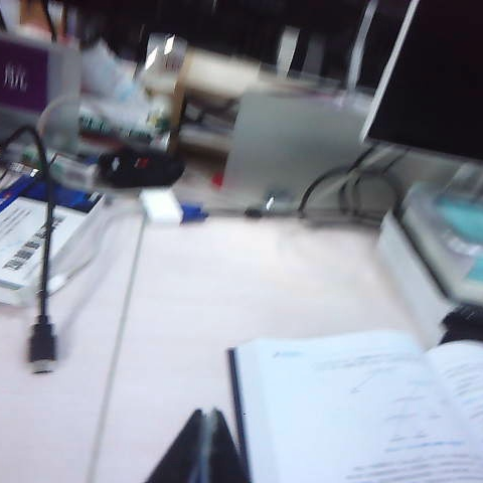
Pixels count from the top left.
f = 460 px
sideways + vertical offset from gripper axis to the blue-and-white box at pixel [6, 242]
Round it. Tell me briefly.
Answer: Go 23 centimetres to the left and 13 centimetres down.
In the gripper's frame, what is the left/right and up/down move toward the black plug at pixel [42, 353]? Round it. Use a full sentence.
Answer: Move the gripper 16 centimetres to the left and 17 centimetres down.
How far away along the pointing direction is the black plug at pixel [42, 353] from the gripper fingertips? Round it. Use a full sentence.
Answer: The approach depth from the fingertips to the black plug at pixel [42, 353] is about 20 centimetres.
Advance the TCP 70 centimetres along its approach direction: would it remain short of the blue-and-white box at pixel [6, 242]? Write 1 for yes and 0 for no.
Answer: 0
